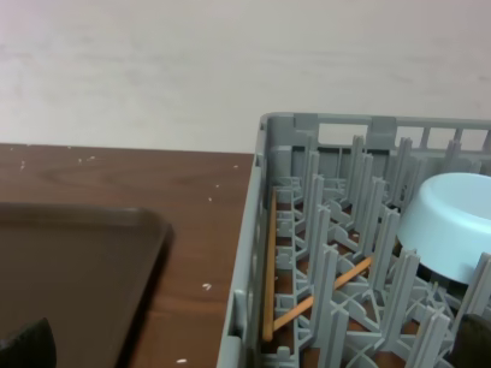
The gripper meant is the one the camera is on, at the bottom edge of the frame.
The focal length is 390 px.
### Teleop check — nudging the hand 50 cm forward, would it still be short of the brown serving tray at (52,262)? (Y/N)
N.

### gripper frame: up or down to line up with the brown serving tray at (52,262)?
down

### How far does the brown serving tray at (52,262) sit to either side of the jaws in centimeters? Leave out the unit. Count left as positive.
+20.0

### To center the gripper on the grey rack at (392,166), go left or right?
right

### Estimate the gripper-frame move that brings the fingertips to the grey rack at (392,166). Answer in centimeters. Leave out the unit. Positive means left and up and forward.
[-17.1, -8.8, +40.4]

